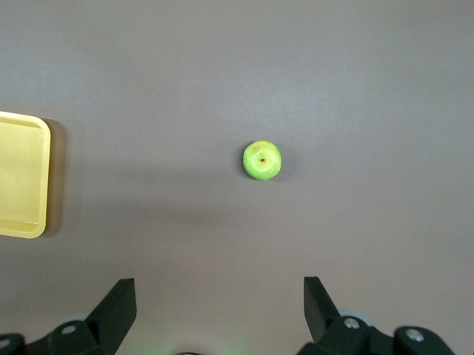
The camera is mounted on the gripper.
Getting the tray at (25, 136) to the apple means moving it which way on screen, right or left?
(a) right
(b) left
(a)
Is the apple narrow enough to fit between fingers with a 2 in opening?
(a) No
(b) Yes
(a)
